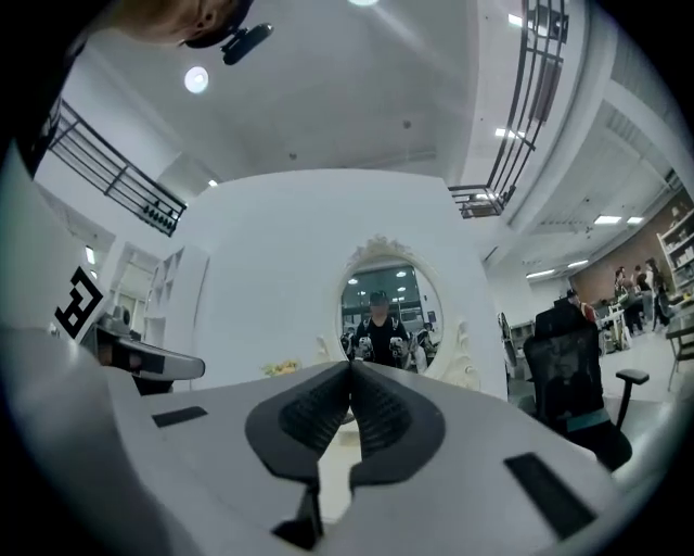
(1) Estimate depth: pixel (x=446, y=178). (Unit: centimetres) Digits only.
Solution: 429.9
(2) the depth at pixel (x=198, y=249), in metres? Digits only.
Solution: 1.281
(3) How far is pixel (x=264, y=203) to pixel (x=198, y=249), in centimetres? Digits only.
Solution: 81.6
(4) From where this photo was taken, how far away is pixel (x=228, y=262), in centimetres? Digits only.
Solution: 117.6
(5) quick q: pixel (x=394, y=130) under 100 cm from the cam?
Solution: No
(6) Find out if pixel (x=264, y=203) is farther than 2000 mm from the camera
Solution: No
